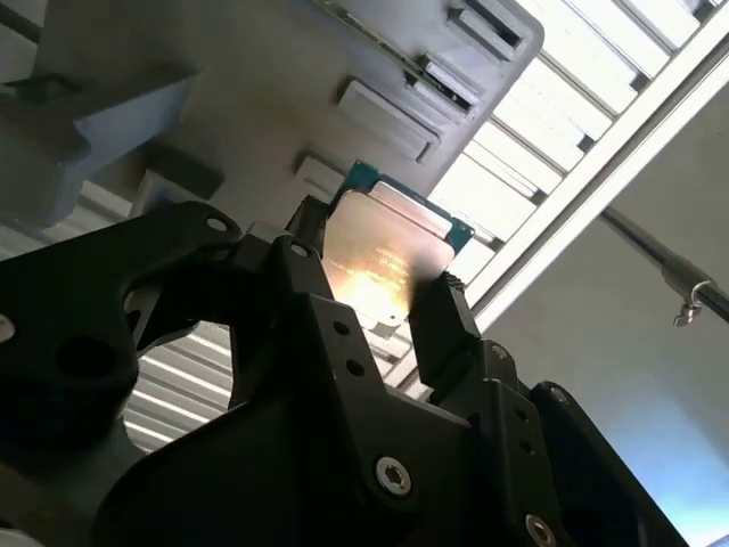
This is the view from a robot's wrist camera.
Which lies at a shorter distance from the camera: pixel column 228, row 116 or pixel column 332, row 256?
pixel column 332, row 256
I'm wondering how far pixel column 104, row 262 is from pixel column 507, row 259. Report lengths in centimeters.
26.8
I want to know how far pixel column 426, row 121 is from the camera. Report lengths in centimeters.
24.8
